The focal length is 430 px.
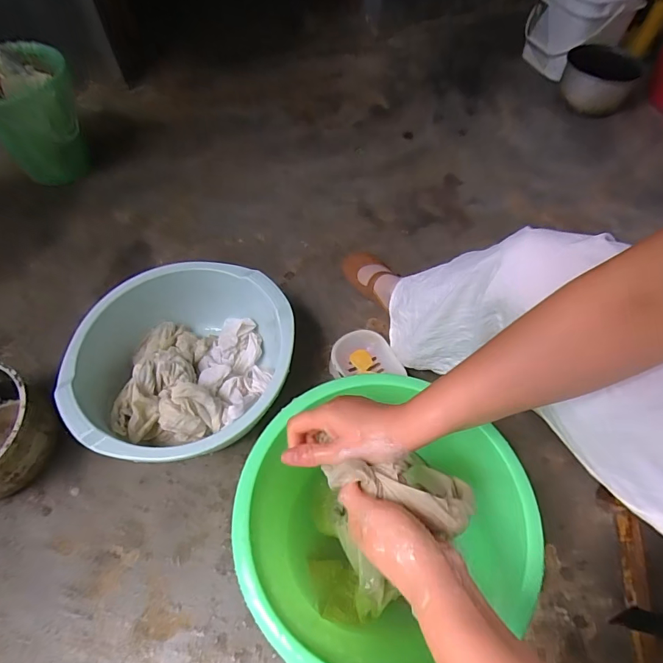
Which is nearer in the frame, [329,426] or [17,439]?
[329,426]

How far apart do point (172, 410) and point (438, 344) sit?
1.414ft

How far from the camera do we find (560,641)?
0.609 metres

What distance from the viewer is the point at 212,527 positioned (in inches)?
27.26

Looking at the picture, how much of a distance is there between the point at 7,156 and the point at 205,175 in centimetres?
48.4

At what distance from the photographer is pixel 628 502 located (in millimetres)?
419

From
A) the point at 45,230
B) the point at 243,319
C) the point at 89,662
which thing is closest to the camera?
the point at 89,662

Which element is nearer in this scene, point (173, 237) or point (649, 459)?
point (649, 459)

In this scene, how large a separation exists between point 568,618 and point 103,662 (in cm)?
66.7

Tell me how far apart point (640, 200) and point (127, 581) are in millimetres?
1374

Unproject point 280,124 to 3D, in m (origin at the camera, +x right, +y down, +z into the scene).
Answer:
(-0.149, -0.606, 1.243)

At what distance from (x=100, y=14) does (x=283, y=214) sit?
0.799 meters

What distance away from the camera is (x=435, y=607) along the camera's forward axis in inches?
10.95

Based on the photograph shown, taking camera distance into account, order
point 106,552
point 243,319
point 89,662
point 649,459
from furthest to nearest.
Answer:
point 243,319 → point 106,552 → point 89,662 → point 649,459

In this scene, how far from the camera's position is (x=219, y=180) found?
1.090 metres

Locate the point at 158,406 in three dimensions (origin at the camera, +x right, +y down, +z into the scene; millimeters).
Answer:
(-286, 124, 704)

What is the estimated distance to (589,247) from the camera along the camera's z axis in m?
0.399

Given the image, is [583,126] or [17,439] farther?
[583,126]

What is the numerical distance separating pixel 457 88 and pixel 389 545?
1.437 meters

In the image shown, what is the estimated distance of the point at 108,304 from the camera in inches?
28.01

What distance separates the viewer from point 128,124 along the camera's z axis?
1.271 m

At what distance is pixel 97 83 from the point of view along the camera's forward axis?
1193 millimetres

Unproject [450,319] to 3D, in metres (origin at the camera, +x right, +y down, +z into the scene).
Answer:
(0.161, -0.016, 0.577)
